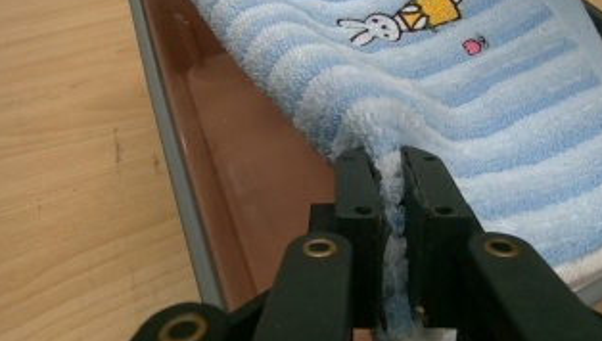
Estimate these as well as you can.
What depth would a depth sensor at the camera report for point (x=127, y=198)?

24.3 cm

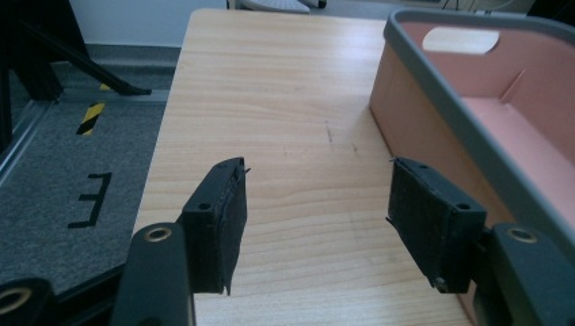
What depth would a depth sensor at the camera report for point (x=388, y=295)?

17.8 cm

